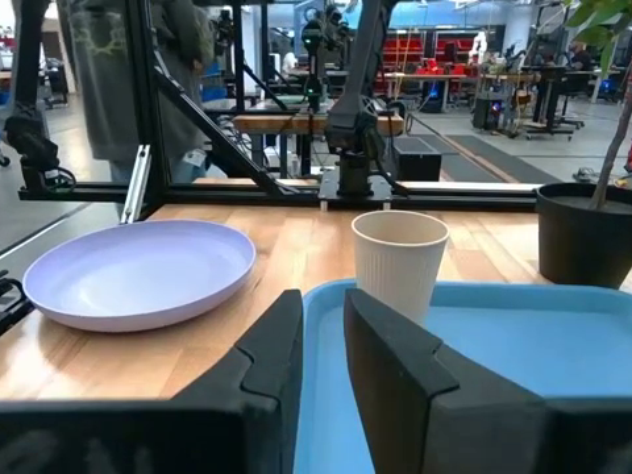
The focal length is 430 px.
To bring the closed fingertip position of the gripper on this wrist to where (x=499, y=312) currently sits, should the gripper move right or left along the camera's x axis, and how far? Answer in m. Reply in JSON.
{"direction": "right", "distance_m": 0.182}

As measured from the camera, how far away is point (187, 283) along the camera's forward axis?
0.483 m

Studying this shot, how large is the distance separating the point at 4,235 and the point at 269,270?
281.9 centimetres

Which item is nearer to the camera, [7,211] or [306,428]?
[306,428]

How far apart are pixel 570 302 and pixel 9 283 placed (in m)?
0.576

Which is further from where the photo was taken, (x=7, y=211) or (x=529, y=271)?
(x=7, y=211)

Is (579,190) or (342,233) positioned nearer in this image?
(579,190)

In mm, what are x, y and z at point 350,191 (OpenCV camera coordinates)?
(60, -80, 756)

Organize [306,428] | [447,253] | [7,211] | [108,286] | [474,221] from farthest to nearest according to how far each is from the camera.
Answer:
[7,211] → [474,221] → [447,253] → [108,286] → [306,428]

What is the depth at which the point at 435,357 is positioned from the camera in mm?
71

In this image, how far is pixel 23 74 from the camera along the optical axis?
0.675 m

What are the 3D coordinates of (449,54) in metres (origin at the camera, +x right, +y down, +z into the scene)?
(1.462, -2.007, 4.748)

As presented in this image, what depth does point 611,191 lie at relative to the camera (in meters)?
0.503

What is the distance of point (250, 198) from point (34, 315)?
1.349 feet

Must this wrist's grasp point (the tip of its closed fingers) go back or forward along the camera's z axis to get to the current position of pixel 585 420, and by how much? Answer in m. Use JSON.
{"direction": "back", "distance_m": 0.074}

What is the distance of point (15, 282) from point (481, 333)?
479mm

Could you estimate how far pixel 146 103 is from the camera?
69.1cm

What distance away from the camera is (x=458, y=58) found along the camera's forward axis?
4.812 m

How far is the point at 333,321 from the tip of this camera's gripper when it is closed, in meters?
0.318

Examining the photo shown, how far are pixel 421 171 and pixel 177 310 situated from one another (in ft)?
7.194

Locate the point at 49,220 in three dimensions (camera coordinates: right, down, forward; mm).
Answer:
(-1864, -115, 2843)

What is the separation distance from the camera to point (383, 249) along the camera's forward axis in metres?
0.334

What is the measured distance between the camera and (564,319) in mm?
434

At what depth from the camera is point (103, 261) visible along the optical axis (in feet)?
1.681

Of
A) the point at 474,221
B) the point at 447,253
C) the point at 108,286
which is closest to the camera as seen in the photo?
the point at 108,286

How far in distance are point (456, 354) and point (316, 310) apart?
355mm

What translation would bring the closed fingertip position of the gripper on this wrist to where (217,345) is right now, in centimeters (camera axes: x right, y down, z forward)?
(-9.3, 8.1, 27.3)
